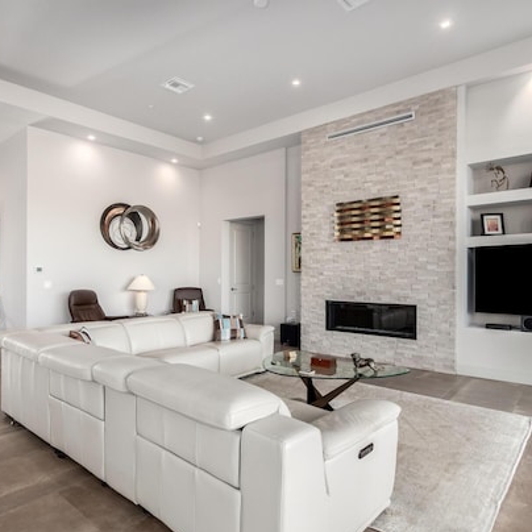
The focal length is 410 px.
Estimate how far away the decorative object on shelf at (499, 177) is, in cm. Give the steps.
Edge pixels: (494, 164), (500, 190)
Real size ≈ 32.7 cm
Size in pixels = √((500 - 494)² + (190 - 164)²) = 27 px
Depth = focal length · real size / size in pixels = 410 · 32.7 / 27 = 496.6 cm
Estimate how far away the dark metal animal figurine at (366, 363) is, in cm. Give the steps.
Edge pixels: (350, 354), (377, 370)
Real size ≈ 25.4 cm
Size in pixels = √((377 - 350)² + (370 - 354)²) = 31 px
Depth = focal length · real size / size in pixels = 410 · 25.4 / 31 = 335.9 cm
